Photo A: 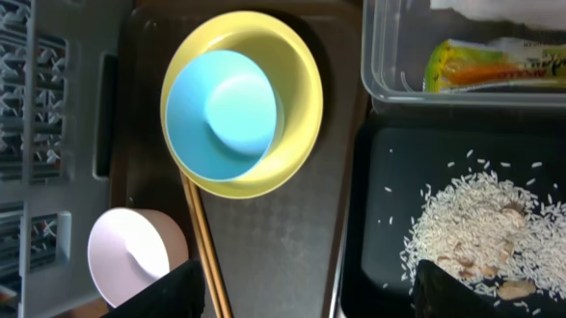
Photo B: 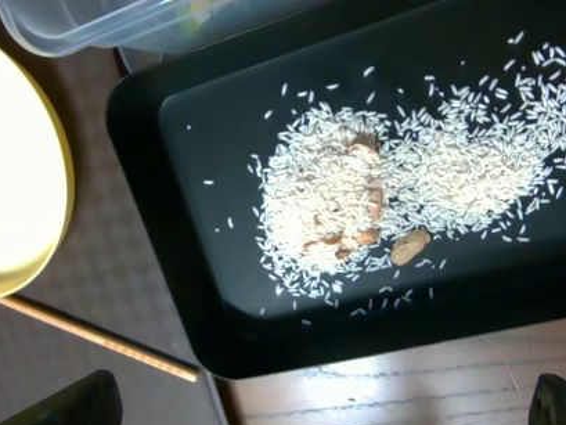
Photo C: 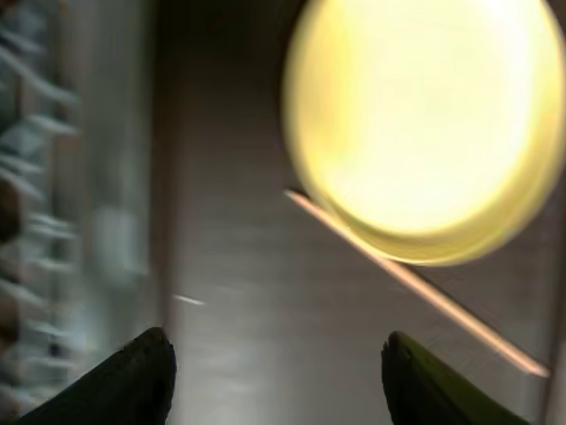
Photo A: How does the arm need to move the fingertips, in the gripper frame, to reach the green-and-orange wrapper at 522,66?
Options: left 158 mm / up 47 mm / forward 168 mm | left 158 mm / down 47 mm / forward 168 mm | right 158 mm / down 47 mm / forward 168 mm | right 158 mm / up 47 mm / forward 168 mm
right 158 mm / up 47 mm / forward 168 mm
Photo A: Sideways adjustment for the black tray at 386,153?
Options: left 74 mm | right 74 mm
right 74 mm
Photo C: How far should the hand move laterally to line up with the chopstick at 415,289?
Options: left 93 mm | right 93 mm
right 93 mm
